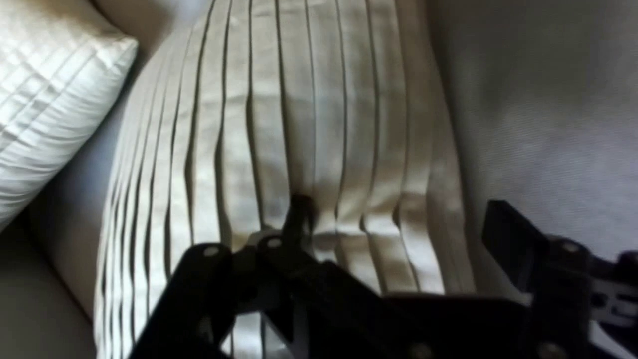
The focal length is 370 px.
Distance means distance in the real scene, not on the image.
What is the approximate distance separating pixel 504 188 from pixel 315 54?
5.41 inches

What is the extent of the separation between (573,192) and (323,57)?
0.158 meters

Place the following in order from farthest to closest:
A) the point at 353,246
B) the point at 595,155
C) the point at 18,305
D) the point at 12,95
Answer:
the point at 18,305 → the point at 12,95 → the point at 595,155 → the point at 353,246

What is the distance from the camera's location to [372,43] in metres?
0.168

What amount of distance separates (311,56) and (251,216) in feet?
0.250

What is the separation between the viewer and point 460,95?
23.1 centimetres

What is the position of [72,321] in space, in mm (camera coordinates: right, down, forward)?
(-304, 173, 445)

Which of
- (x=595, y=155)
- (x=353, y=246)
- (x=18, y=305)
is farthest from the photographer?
(x=18, y=305)

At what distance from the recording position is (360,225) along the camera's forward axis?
0.159 metres

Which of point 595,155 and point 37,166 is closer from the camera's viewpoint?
point 595,155

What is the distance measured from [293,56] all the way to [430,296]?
0.118m

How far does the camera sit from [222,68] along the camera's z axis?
177mm

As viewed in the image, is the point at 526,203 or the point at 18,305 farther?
the point at 18,305

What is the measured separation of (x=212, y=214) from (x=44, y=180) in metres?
0.355

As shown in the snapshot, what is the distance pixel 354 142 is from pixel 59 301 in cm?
49.4

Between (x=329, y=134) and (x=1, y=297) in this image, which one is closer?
(x=329, y=134)

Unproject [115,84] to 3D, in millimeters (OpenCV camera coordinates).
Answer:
(-209, -96, 370)

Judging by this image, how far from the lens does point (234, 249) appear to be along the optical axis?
160mm

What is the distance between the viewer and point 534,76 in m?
0.213

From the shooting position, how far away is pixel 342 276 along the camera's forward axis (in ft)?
0.307

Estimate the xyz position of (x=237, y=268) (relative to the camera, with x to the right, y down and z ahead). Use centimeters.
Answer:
(-2.6, 2.7, 11.2)

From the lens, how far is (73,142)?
39.1 centimetres

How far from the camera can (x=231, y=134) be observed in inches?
6.47
